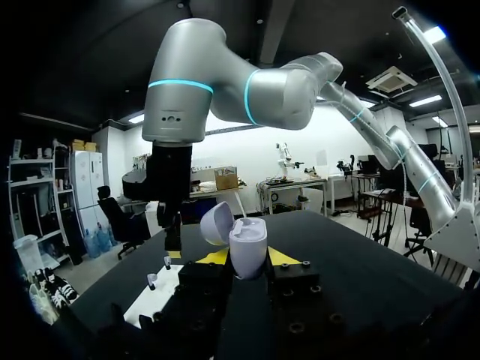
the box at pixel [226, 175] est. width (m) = 0.34
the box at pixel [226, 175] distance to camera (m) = 2.46
